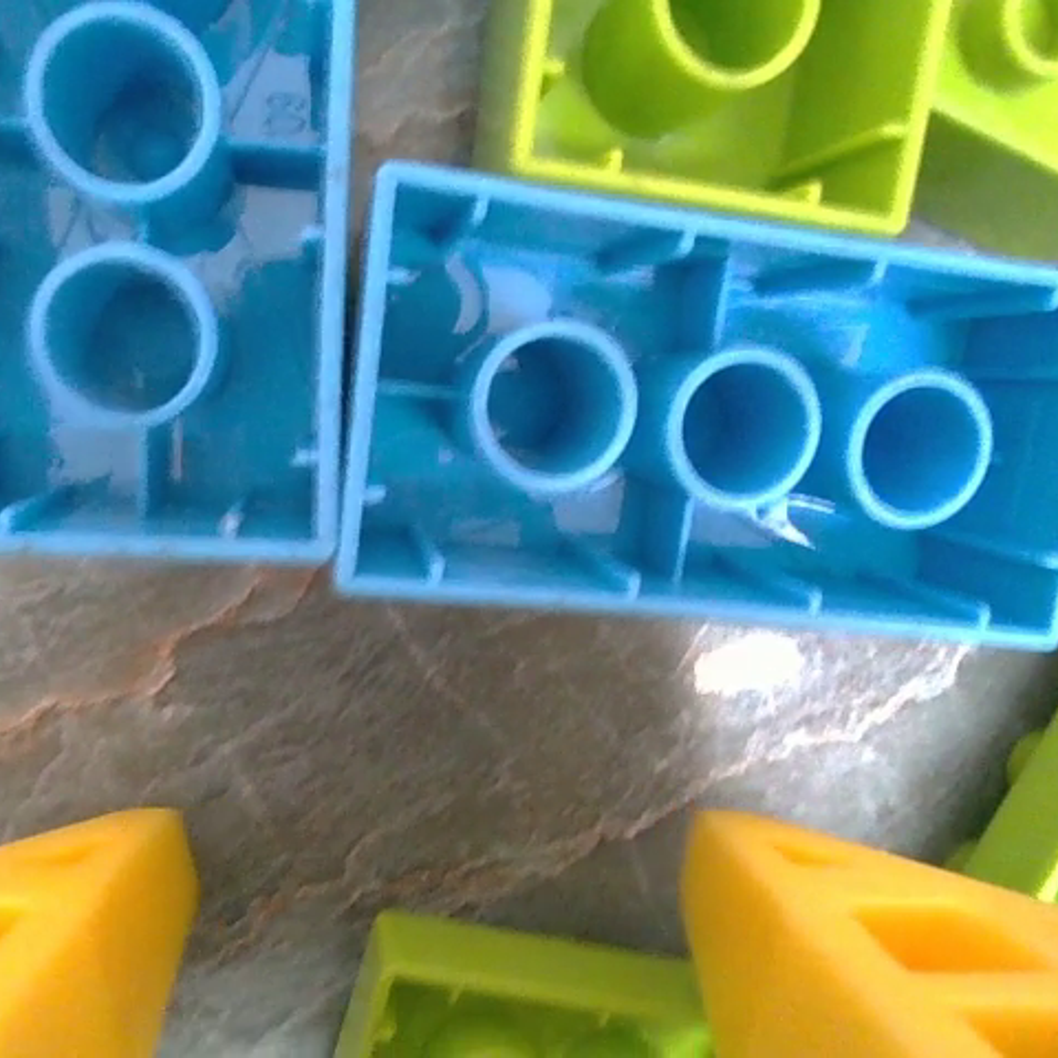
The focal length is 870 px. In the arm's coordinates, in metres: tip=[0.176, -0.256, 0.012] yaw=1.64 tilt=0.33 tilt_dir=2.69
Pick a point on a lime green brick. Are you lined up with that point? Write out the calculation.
Lime green brick: at (519, 1003)
Going straight down, the gripper lands at: (425, 837)
Error right in the picture ~ 0.008 m
Error up in the picture ~ -0.015 m
Picture right, in the arm's axes = (cos(yaw), sin(yaw)) = (cos(1.64), sin(1.64)) = (-0.069, 0.998)
Picture up, in the arm's axes = (-sin(yaw), cos(yaw)) = (-0.998, -0.069)
Move = error right * picture right + error up * picture up = 0.008 * (-0.069, 0.998) + (-0.015) * (-0.998, -0.069) = (0.014, 0.009) m
Target = tip + move = (0.176, -0.256) + (0.014, 0.009) = (0.190, -0.247) m
Distance to move = sqrt(0.014**2 + 0.009**2) = 0.017 m
Lined up (within 0.02 m)? 0.017 < 0.02, so yes
